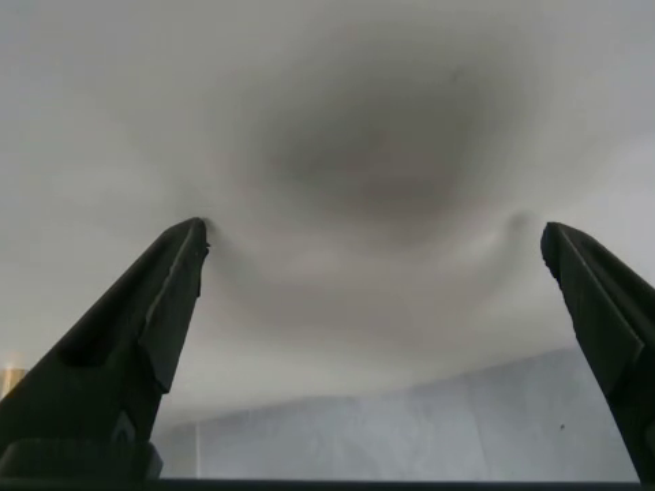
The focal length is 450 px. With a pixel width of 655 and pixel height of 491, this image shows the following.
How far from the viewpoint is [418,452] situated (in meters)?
0.664

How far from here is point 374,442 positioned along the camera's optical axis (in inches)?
27.80

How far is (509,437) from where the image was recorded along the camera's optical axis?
23.62 inches

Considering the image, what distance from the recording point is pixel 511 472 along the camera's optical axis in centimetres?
58.6

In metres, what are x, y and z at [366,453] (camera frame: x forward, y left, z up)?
(0.708, -0.062, -0.332)

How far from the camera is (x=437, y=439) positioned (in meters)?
0.653

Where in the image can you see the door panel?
(374, 123)

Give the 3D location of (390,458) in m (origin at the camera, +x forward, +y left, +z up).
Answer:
(0.684, -0.098, -0.330)

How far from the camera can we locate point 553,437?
1.873 feet

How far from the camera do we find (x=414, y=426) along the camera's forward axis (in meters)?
0.669

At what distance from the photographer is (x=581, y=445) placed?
1.807 feet
